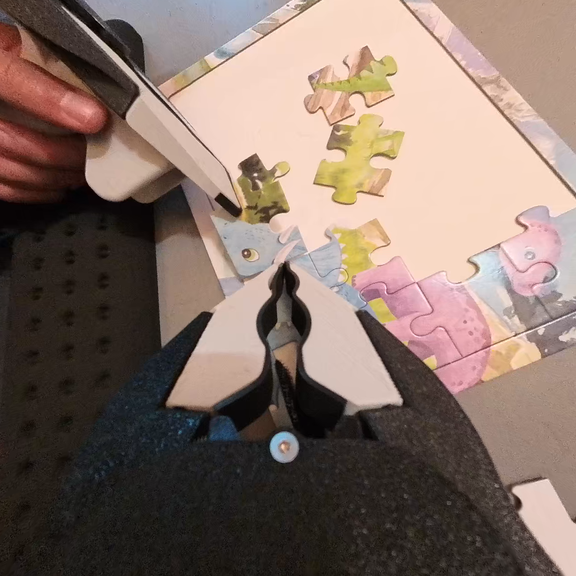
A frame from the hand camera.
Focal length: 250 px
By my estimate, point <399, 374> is 7 cm from the camera.
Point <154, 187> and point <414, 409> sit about 18 cm from each other.
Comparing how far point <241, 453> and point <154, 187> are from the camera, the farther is point <154, 187>.
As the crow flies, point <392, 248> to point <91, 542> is 16 cm.
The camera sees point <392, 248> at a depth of 15 cm.
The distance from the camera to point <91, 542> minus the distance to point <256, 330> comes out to -5 cm.
